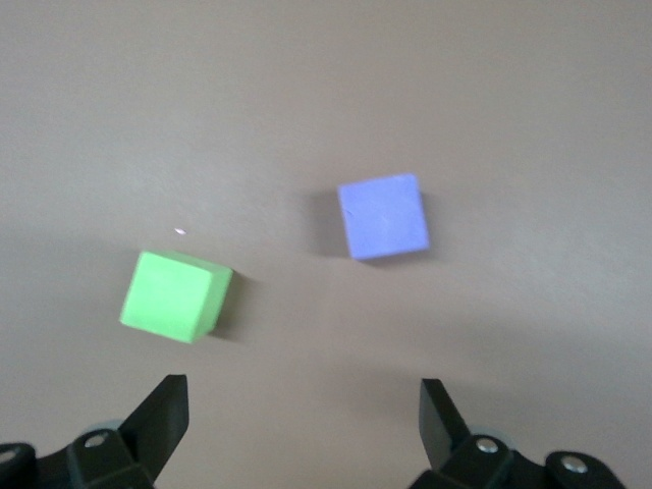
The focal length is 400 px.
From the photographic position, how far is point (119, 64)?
371mm

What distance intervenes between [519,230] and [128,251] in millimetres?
362

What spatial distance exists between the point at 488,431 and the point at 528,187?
8.87 inches

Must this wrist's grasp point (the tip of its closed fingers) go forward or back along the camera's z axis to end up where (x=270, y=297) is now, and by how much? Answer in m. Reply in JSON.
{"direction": "forward", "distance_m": 0.200}

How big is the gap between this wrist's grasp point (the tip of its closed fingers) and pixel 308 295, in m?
0.201

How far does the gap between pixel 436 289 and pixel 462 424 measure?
25.1 centimetres

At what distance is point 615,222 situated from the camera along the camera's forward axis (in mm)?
357

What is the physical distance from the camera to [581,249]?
14.07 inches

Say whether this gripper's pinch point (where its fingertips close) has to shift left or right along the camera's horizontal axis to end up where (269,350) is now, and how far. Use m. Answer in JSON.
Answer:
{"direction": "left", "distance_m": 0.045}

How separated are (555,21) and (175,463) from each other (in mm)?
540

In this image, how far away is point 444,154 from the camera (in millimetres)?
362

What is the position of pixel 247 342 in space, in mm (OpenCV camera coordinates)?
(-76, 87, 365)

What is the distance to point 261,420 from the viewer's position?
1.192 feet

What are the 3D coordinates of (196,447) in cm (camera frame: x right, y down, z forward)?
(-12.4, 18.5, 36.5)

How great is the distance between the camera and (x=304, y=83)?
14.43 inches

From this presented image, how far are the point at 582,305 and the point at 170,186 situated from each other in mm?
395

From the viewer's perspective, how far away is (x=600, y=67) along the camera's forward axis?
35.9cm

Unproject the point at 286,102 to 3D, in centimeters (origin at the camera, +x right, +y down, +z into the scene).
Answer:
(-3.9, -13.6, 36.7)

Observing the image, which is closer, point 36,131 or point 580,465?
point 580,465

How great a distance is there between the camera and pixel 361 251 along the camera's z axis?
306 millimetres

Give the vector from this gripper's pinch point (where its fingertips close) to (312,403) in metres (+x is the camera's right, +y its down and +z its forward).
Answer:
(-0.005, 0.080, 0.198)

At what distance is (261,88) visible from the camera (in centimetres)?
36.7

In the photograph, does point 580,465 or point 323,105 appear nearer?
point 580,465

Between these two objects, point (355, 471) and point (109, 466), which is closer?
point (109, 466)

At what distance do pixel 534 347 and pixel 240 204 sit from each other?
0.299 metres
